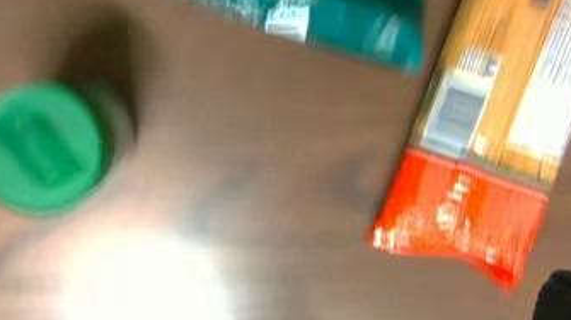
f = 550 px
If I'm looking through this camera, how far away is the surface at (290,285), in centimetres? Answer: It's about 37 centimetres away.
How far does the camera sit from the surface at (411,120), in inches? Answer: 14 inches or so.
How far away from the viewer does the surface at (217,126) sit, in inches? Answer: Looks like 14 inches.
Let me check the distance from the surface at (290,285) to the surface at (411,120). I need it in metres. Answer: Just about 0.13 metres.
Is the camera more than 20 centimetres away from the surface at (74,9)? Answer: Yes.
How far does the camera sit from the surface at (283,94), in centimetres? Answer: Around 35 centimetres.
